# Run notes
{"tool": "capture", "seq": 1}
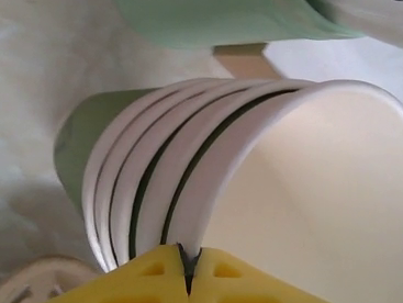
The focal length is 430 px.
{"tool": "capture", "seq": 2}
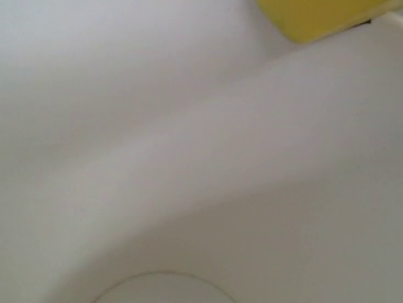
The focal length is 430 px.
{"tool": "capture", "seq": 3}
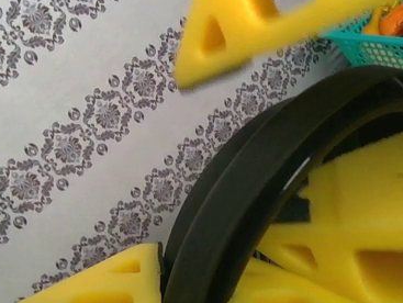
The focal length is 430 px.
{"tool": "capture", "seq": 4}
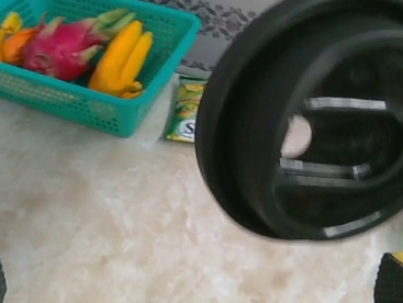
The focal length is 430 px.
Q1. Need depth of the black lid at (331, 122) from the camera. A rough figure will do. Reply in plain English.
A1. I'd say 130 mm.

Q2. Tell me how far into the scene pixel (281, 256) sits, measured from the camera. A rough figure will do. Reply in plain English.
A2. 550 mm from the camera.

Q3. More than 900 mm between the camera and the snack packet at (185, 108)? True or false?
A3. False.

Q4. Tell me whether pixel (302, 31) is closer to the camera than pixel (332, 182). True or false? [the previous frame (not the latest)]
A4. True.

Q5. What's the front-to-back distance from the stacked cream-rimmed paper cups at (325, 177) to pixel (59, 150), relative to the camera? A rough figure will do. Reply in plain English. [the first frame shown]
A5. Approximately 100 mm.

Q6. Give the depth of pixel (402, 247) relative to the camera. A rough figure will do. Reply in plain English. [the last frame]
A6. I'd estimate 571 mm.

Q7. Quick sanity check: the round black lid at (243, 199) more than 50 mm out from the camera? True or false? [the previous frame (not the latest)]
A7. True.

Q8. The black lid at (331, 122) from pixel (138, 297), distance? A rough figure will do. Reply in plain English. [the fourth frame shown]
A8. About 422 mm apart.

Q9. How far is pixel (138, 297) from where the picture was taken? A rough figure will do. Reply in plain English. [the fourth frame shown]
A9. I'd say 500 mm.

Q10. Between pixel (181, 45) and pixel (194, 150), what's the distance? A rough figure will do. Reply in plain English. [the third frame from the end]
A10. roughly 35 mm

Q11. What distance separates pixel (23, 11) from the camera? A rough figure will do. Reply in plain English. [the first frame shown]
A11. Around 242 mm.

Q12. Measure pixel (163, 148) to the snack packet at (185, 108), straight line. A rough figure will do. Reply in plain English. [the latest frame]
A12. Approximately 76 mm.

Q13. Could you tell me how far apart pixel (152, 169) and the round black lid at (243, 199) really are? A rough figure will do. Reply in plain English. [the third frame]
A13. roughly 496 mm

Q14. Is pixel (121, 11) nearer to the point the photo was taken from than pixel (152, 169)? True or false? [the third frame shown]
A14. True.

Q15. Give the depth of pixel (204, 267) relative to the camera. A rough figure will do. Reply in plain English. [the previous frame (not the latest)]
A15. Its depth is about 67 mm.

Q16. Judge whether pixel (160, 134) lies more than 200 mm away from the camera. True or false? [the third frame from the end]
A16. False.

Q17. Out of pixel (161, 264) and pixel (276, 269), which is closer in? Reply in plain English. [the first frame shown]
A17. The nearer one is pixel (161, 264).

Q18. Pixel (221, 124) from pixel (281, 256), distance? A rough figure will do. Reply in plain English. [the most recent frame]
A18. About 455 mm, straight-line.

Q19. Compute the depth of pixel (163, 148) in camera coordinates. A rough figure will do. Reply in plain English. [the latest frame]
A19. Approximately 656 mm.

